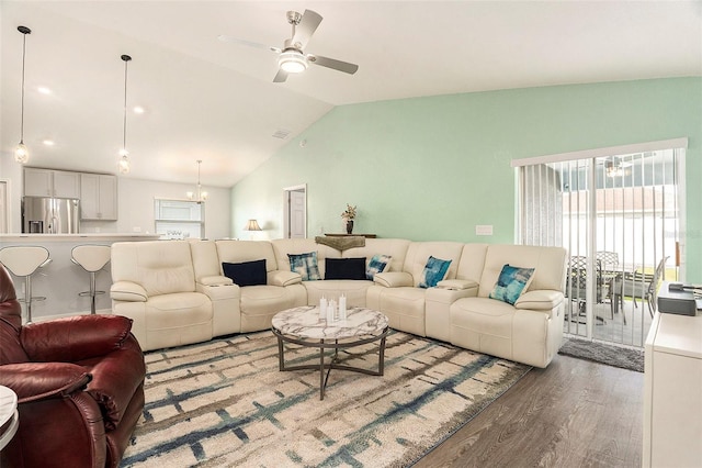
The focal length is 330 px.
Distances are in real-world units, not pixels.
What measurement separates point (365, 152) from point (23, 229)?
6.50 m

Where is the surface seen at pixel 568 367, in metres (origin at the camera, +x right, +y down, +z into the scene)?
(1.86, 1.14, 2.85)

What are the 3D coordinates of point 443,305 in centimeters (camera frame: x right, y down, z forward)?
(93, 72, 337)

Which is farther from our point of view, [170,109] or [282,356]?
[170,109]

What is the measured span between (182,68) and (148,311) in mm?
3194

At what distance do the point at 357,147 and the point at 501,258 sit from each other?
10.3 feet

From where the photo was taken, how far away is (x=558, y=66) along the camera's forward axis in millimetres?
3115

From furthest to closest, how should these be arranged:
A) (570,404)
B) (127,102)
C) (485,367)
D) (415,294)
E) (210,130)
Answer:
(210,130)
(127,102)
(415,294)
(485,367)
(570,404)

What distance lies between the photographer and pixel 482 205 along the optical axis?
168 inches

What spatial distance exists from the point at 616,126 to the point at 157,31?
15.6ft

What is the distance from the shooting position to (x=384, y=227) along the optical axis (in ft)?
17.8

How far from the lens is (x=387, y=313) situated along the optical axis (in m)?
3.92

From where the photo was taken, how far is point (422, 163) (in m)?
4.87

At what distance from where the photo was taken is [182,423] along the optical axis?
1974mm

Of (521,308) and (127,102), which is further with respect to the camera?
(127,102)

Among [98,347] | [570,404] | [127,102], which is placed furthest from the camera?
[127,102]

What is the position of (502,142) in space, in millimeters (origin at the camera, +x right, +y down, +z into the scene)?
(1852, -1116, 4082)

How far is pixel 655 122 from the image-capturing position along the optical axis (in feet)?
10.2

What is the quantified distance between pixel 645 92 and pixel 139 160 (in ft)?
26.2

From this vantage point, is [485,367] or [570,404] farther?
[485,367]

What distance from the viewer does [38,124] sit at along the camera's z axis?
5227 millimetres

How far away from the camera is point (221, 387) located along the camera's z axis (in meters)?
2.43

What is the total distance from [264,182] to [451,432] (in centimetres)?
689
